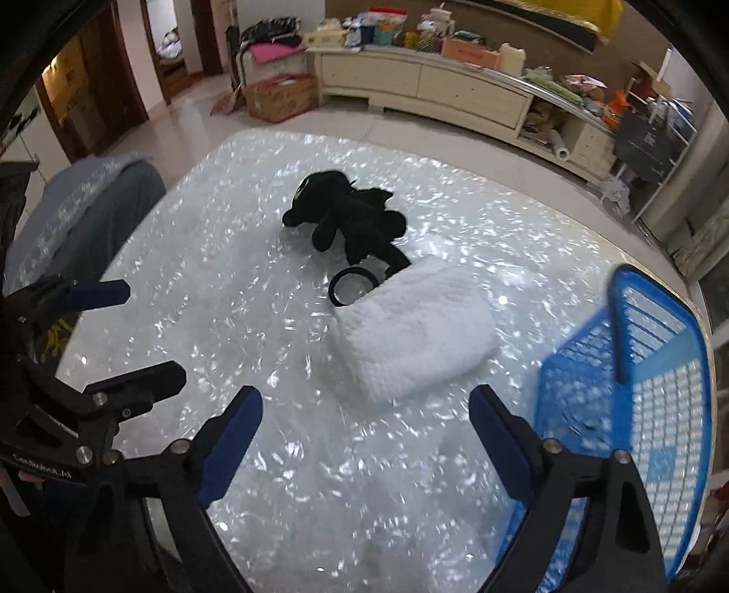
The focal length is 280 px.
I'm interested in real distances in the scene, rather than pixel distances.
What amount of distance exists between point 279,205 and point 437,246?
18.6 centimetres

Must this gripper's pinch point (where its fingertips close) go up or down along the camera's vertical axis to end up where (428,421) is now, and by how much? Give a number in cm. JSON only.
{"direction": "down", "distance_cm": 5.0}

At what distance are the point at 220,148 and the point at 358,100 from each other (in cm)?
134.7

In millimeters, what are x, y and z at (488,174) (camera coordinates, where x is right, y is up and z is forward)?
(529, 590, 1028)

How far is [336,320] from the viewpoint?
0.654ft

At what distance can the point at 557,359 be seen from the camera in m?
0.194

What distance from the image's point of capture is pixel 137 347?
0.703ft

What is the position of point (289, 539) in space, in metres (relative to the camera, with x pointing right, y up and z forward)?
(-0.059, -0.175, 0.154)

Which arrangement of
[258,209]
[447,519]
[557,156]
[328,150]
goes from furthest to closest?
[557,156] > [328,150] > [258,209] > [447,519]

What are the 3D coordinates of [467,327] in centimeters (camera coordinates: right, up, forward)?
(7.8, -1.3, 20.7)

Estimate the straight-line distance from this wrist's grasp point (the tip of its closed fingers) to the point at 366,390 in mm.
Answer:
68

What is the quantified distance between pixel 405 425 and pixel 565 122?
5.906ft

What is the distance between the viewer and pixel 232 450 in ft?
0.251

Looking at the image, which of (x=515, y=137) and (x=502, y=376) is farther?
(x=515, y=137)

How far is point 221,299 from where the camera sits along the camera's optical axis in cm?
24.3

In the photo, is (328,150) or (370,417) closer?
(370,417)

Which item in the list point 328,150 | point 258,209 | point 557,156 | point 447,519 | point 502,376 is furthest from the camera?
point 557,156

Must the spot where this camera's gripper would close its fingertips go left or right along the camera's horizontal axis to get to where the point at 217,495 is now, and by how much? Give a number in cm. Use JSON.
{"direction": "left", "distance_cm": 4.6}

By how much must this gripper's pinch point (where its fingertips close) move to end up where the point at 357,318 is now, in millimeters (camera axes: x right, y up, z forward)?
(-7, 31, 67)

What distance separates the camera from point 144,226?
28.8 cm

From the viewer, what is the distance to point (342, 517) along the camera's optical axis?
0.167m

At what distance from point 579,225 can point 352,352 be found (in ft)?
1.284

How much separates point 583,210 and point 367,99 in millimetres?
1341

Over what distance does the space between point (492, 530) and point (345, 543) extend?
11.9cm

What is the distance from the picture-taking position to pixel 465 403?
209 mm

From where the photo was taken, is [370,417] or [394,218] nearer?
[370,417]

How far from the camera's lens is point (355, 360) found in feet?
0.632
